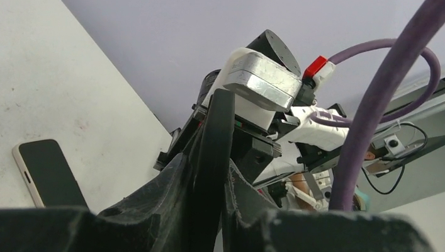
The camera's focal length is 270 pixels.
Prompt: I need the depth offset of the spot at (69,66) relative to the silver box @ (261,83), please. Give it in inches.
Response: 15.8 in

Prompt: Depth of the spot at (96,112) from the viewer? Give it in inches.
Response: 23.1 in

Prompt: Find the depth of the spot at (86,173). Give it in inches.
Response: 19.3 in

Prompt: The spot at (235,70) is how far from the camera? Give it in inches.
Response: 7.4 in

